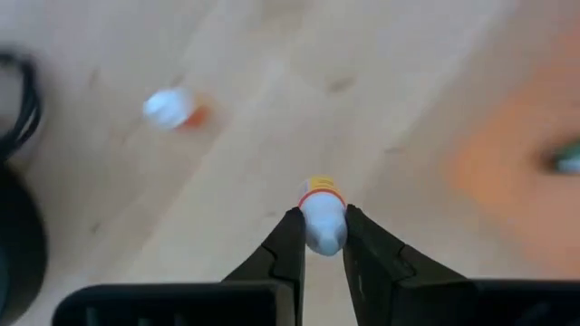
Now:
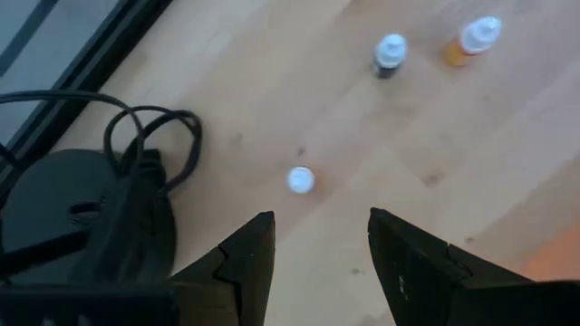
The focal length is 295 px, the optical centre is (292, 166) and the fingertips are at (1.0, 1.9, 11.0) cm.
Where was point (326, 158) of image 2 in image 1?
[210, 84]
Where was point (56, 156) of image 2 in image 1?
out of view
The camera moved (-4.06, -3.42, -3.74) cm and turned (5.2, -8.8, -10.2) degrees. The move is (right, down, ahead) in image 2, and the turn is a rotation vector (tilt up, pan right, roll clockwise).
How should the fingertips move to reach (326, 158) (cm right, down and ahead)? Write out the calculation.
Match in image 1: (210, 84)
Lens distortion: small
Corrected for the turn = (210, 84) rotated by (-5.2, 8.8, 10.2) degrees = (271, 105)
Shift in x = 271 − 326 = -55 px
Pixels from centre = 271 − 292 = -21 px
Depth = (focal length × move right − pixels from centre × move ahead) / shift = (295 × (-4.06) − (-21) × (-3.74)) / (-55) = (-1197.7 − 78.54) / (-55) = -1276.24 / (-55) = 23.2 cm
Right of the camera = (x − centre x) × depth / focal length = (326 − 292) × 23.2 / 295 = 2.7 cm
Down from the camera = (y − centre y) × depth / focal length = (158 − 166) × 23.2 / 295 = -0.6 cm
From the fingertips = (right, down, depth) − fingertips = (2.7, -0.6, 23.2) − (1.0, 1.9, 11.0) = (1.7, -2.5, 12.2) cm
Between the fingers? no
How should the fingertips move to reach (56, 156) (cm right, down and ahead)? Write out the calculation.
Match in image 1: out of view, so can't triangulate
Depth by eye ≈ 23.8 cm
Right of the camera ≈ -19.3 cm
Down from the camera ≈ -0.8 cm
From the fingertips = (right, down, depth) − fingertips = (-19.3, -0.8, 23.8) − (1.0, 1.9, 11.0) = (-20.3, -2.7, 12.8) cm
Between the fingers? no
